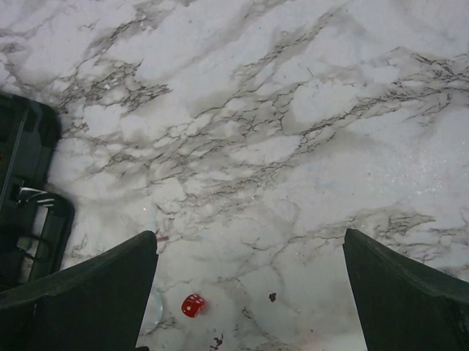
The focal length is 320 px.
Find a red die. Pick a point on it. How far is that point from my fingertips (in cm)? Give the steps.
Where the fingertips would meet: at (250, 239), depth ≈ 14.9 cm
Red die: at (193, 304), depth ≈ 33.2 cm
Forward = object depth - fingertip depth = 33.2 - 14.9 = 18.3 cm
Right of the fingertips ≈ -6.6 cm
Down from the fingertips ≈ 9.2 cm
Distance = sqrt(forward^2 + right^2 + down^2) = sqrt(18.3^2 + (-6.6)^2 + 9.2^2) = 21.5 cm
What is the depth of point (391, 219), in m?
0.30
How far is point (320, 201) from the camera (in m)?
0.32
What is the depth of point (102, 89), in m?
0.39
